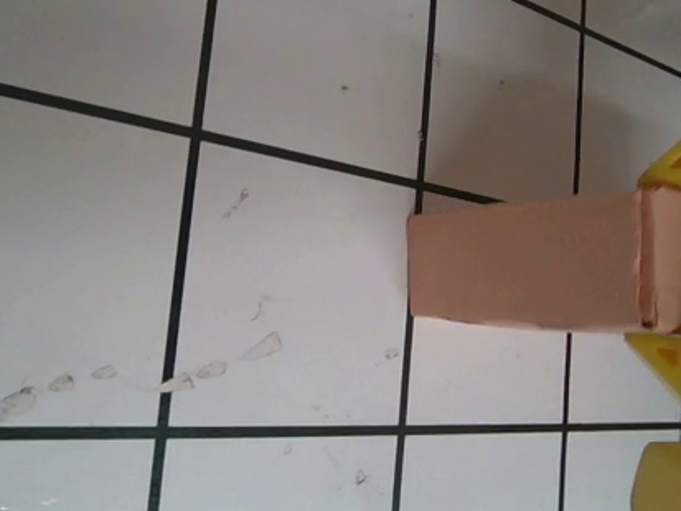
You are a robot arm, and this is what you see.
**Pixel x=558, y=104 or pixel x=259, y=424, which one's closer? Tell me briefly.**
That's pixel x=259, y=424.

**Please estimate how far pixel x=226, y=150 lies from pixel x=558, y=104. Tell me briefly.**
7.1 inches

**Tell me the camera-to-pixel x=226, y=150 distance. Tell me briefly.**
Approximately 8.9 inches.

